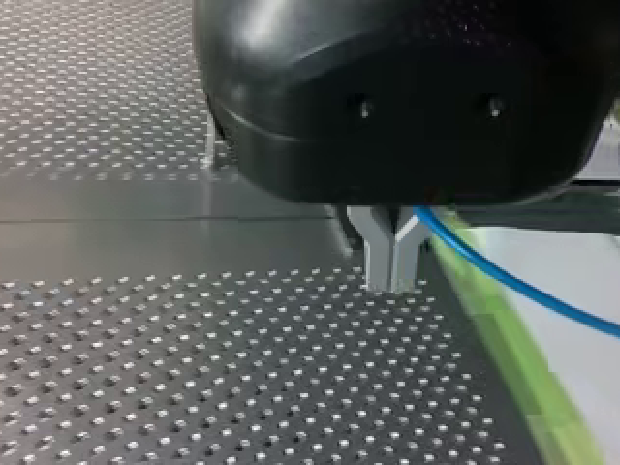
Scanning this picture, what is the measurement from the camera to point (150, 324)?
453mm

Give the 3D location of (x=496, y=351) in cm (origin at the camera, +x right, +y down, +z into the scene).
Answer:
(16.2, 10.3, 50.0)

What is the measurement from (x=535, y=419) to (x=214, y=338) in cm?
26.3

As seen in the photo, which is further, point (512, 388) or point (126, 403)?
point (512, 388)

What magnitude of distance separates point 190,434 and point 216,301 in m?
0.12

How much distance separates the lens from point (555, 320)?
54.1 centimetres

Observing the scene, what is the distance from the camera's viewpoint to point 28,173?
1.768 ft

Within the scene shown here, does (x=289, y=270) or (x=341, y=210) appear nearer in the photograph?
(x=289, y=270)

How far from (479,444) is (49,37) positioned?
0.62m

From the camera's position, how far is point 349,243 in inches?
21.69

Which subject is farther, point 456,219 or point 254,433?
point 456,219

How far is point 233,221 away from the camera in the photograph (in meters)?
0.55

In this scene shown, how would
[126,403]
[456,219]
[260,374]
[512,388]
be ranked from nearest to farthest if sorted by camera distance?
[126,403] < [260,374] < [512,388] < [456,219]

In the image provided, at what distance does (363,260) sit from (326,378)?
0.443ft

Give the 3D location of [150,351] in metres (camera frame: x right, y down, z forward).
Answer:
(-0.117, 0.087, 0.437)

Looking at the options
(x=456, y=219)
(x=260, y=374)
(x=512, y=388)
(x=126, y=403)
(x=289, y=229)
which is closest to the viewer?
(x=126, y=403)

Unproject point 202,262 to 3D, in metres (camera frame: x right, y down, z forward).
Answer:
(-0.091, 0.026, 0.507)

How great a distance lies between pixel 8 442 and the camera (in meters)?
0.37

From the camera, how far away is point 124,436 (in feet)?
1.28

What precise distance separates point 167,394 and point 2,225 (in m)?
0.20

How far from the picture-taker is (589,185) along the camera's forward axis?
0.73 m

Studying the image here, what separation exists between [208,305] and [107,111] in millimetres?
266

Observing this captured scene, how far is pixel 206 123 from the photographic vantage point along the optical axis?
64.3 cm
